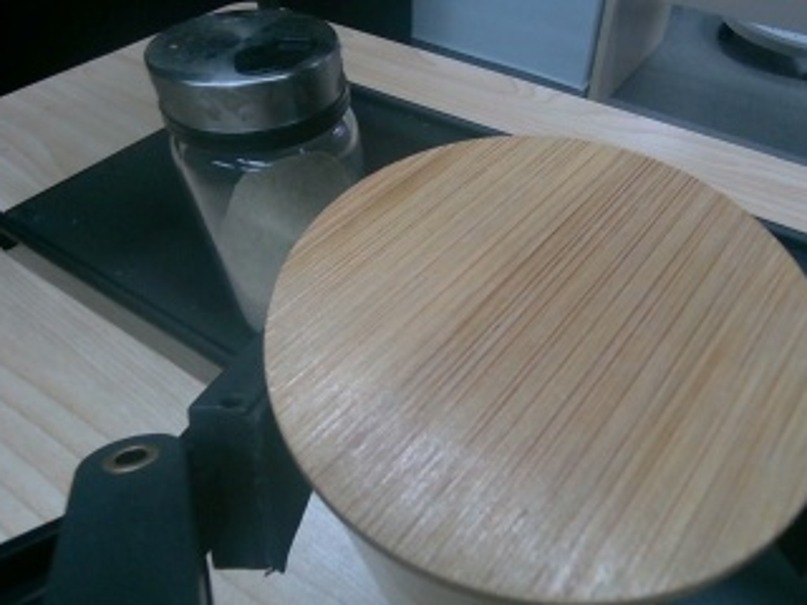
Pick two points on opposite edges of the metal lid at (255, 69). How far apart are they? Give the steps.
Physical span ≈ 4.9 cm
Edge pixels: (155, 86), (339, 56)
Span in pixels = √((339 - 155)² + (86 - 56)²) = 186 px
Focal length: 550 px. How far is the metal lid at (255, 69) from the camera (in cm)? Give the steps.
Distance from the camera = focal length · physical span / span in pixels = 550 · 4.9 / 186 = 14.5 cm
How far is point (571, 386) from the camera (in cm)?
6.9
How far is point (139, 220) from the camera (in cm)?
25.8
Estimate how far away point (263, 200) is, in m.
0.164
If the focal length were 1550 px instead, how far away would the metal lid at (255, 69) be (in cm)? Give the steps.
Distance from the camera = focal length · physical span / span in pixels = 1550 · 4.9 / 186 = 40.8 cm
